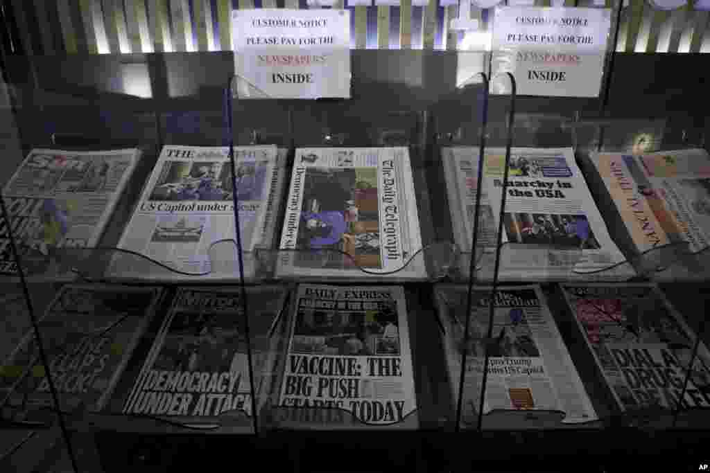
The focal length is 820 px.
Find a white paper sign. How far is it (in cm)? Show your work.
Location: (292, 52)
Edges: (234, 47), (349, 57)
Size in the image = √((349 - 234)² + (57 - 47)²) = 115 px
Actual size ≈ 28.0 cm
Depth = focal length · actual size / size in the image = 820 · 28.0 / 115 = 199.7 cm
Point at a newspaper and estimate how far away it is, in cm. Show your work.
Location: (531, 215)
Edges: (443, 163), (633, 274)
Size in the image = √((633 - 443)² + (274 - 163)²) = 220 px
Actual size ≈ 46.3 cm
Depth = focal length · actual size / size in the image = 820 · 46.3 / 220 = 172.6 cm
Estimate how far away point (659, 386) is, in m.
1.67
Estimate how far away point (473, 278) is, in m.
1.55
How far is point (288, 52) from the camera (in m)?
1.99
